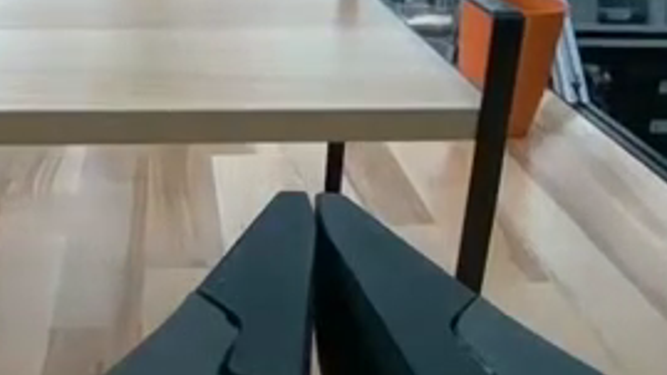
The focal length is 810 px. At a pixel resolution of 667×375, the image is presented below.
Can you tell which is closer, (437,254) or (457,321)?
(457,321)

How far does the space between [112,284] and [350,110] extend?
20.4 cm

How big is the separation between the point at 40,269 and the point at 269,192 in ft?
0.517

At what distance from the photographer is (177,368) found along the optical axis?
0.063 metres

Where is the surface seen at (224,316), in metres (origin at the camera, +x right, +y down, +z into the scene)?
(-0.010, 0.011, 0.071)

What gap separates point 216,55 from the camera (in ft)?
1.040

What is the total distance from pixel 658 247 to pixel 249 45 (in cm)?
31.1

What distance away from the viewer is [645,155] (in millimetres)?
640

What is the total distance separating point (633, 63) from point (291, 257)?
0.805 metres

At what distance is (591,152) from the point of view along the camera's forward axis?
636 millimetres

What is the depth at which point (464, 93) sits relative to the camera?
29.9cm

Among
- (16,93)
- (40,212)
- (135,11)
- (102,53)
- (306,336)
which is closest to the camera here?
(306,336)

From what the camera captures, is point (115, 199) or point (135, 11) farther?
point (115, 199)

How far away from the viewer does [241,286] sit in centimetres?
7.8

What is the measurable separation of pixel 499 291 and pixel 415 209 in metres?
0.089

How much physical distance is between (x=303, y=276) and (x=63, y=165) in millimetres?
494

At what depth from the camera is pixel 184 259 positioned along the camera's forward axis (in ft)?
1.475

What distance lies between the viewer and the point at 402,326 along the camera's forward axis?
0.072 meters

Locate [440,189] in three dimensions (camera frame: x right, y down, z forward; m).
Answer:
(0.069, 0.000, 0.553)

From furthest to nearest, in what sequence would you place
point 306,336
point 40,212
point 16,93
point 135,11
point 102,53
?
point 40,212 > point 135,11 > point 102,53 > point 16,93 > point 306,336

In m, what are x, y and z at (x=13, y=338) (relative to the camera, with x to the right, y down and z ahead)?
(-0.152, 0.072, 0.375)

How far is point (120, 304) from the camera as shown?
1.342 ft
